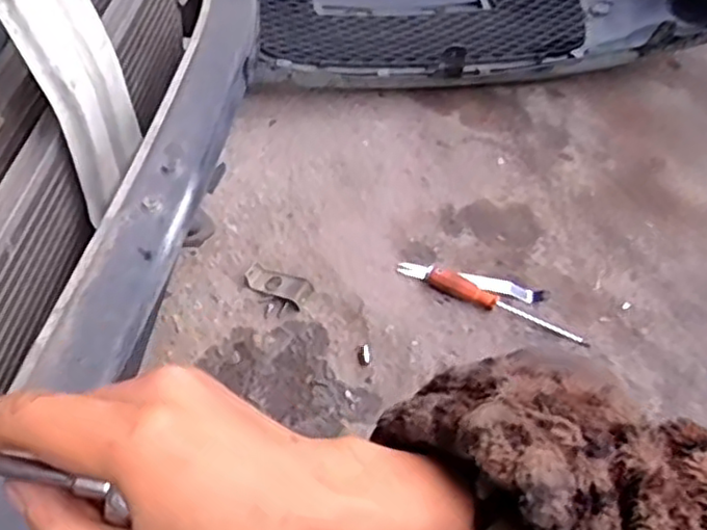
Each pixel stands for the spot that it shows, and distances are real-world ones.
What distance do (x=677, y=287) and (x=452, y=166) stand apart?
420mm

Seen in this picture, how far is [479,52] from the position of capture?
1495mm

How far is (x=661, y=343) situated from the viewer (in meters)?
1.115

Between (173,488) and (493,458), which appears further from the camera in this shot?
(493,458)

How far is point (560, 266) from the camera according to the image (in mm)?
1202

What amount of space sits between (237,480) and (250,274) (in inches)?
35.63

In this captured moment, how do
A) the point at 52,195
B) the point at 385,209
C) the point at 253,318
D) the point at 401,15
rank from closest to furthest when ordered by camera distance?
the point at 52,195 < the point at 253,318 < the point at 385,209 < the point at 401,15

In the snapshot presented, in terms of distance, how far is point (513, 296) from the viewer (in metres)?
1.138

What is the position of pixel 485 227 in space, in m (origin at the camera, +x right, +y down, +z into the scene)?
(0.219, -0.063, 1.231)

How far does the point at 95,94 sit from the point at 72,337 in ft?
0.483

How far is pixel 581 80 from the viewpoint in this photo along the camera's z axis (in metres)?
1.508

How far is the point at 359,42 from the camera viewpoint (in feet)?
4.944

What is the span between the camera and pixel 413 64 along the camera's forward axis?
57.09 inches

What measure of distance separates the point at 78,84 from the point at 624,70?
1.369 m

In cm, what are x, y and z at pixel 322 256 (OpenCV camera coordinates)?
(-5.1, -1.4, 116.1)

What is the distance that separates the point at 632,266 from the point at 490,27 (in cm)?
64.6

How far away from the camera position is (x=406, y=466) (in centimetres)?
29.4

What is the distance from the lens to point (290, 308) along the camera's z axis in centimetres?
109.6

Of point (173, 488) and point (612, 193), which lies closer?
point (173, 488)

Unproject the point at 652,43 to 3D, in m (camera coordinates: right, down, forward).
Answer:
(0.552, -0.412, 1.400)

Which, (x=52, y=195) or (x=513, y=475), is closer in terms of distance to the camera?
(x=513, y=475)

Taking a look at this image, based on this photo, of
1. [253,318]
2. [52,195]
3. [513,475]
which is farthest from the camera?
[253,318]

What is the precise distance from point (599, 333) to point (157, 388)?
993 millimetres
